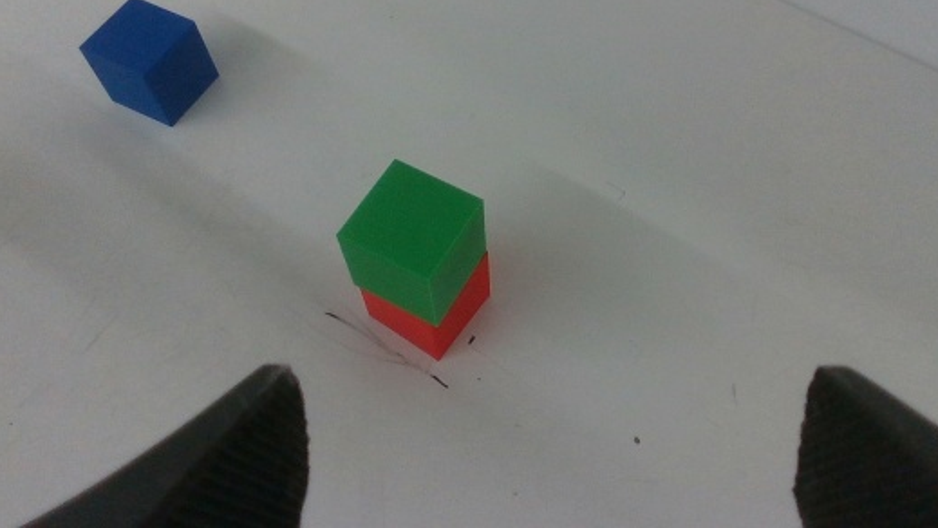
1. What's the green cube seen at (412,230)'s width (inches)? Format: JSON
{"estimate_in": 2.6}
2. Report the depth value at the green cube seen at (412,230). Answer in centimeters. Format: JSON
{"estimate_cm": 38.1}
